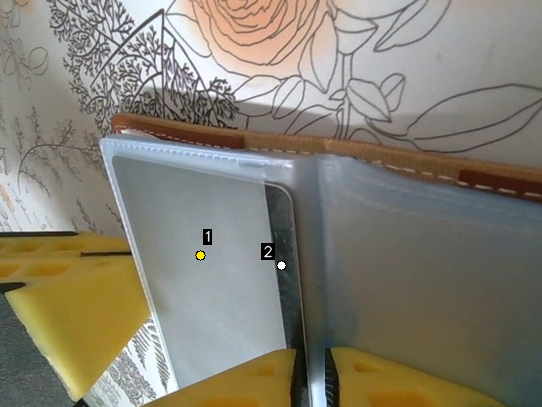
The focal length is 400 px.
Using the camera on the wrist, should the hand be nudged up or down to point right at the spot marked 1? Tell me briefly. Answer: Up, in the image.
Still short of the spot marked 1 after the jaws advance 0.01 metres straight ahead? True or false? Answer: true
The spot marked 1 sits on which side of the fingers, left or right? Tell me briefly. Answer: Should be left.
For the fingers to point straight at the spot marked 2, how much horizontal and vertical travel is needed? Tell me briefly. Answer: Shift it 0.007 metres left and 0.026 metres up.
